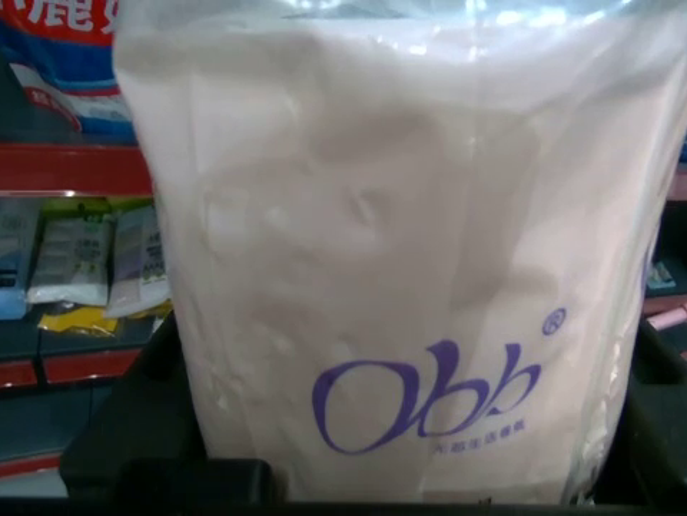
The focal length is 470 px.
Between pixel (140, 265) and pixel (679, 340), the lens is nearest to pixel (140, 265).
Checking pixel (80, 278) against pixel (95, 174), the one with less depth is pixel (95, 174).
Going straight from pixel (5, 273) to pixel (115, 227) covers six inches.
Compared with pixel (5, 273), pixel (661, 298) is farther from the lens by fourteen inches.
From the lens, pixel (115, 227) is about twenty-nine inches away.
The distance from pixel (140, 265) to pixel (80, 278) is three inches.
